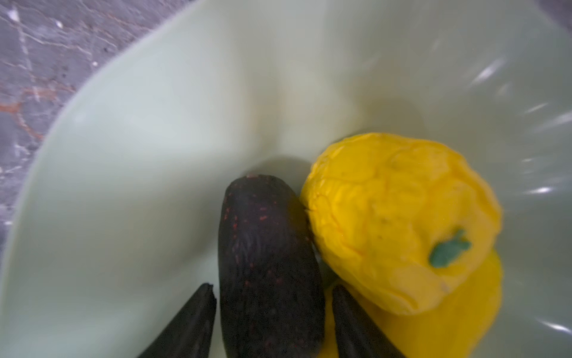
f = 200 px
> I want to know how far the spot at (x=481, y=235) is from the camera. I need it in cm.
approx. 6.9 cm
> I want to know how far the spot at (x=405, y=238) is from the camera. I need it in cm.
approx. 6.8 cm
> Please tell me the depth of the round bumpy yellow fruit at (x=396, y=217) as seen from the camera. I need it in cm.
approx. 6.9 cm
> how far is the long yellow fruit at (x=454, y=313) from the round bumpy yellow fruit at (x=396, y=217) in real life
I need it in cm.
approx. 4.9 cm
> Could you estimate how far the avocado at (x=269, y=248) is from the camera, in cm?
approx. 8.0 cm
> In the actual world, the spot at (x=481, y=235) is how far from the avocado at (x=269, y=248), in cm?
approx. 7.5 cm
